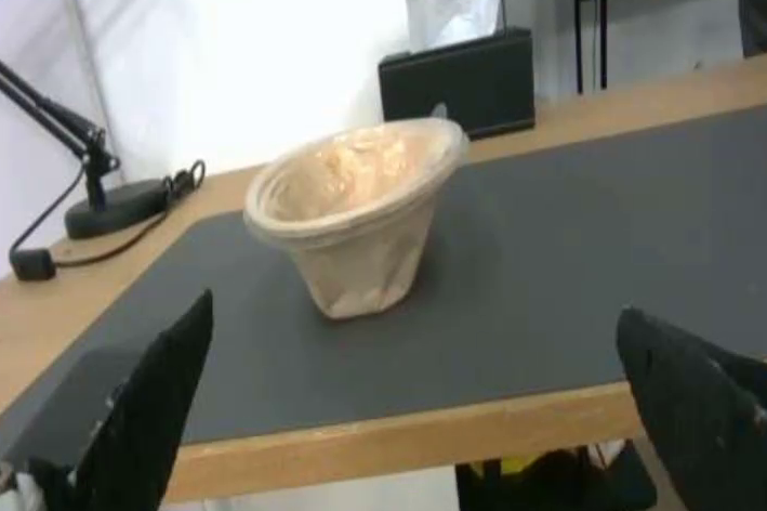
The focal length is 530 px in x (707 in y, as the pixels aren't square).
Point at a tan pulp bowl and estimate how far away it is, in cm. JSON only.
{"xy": [358, 210], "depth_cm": 28.5}
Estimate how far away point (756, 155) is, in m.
0.441
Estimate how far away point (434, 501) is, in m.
1.143
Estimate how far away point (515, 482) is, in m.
1.290
